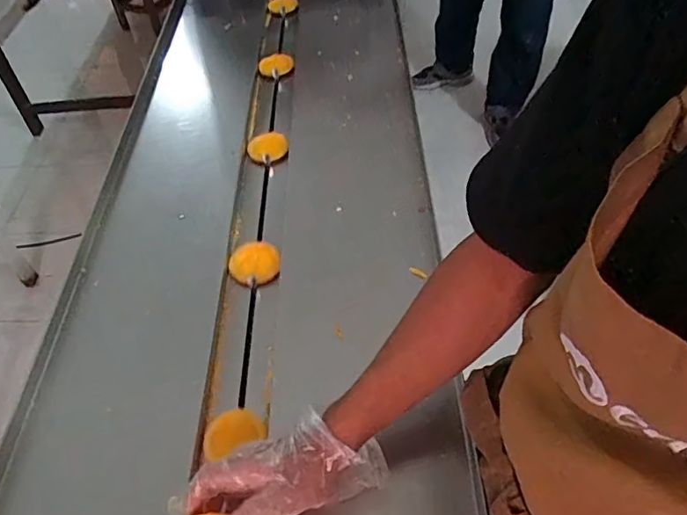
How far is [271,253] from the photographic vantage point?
71.9 cm

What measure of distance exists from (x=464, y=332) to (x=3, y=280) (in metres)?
1.697

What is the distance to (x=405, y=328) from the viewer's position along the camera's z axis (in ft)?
1.537

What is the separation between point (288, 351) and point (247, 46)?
87.9 centimetres

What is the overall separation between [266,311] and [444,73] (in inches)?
77.32

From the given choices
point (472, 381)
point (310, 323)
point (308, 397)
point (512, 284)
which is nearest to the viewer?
point (512, 284)

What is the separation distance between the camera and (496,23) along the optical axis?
2.281 m

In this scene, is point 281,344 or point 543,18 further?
point 543,18

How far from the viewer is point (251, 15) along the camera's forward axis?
49.18 inches

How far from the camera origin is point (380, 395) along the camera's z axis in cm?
45.6

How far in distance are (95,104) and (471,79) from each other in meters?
1.652

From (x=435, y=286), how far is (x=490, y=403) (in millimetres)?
117

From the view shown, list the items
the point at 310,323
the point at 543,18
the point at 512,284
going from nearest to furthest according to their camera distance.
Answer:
the point at 512,284 < the point at 310,323 < the point at 543,18

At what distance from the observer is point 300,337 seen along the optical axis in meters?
0.644

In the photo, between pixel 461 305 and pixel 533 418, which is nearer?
pixel 533 418

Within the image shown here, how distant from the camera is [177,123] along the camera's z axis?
102.4 centimetres

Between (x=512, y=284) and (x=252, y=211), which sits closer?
(x=512, y=284)

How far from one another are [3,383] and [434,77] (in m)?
2.047

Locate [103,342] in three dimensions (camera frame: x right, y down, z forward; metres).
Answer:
(-0.307, 0.109, 0.627)

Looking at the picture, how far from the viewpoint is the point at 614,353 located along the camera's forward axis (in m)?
0.262

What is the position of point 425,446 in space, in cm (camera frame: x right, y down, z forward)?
(9.9, 23.1, 62.7)

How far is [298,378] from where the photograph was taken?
1.983 feet

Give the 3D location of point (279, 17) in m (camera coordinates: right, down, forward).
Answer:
(-0.149, -0.549, 1.181)
